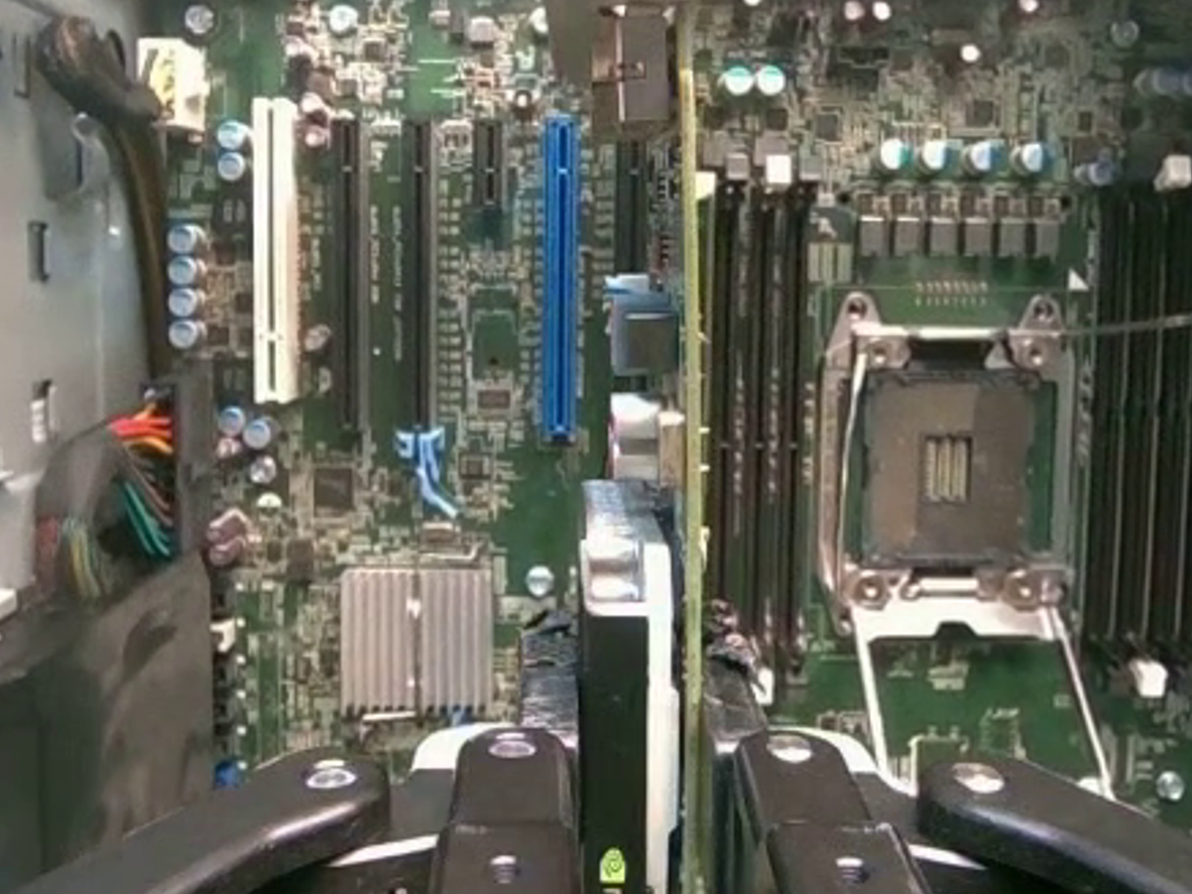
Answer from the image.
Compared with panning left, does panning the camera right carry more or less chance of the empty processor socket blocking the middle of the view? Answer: more
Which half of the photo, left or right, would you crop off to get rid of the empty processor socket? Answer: right
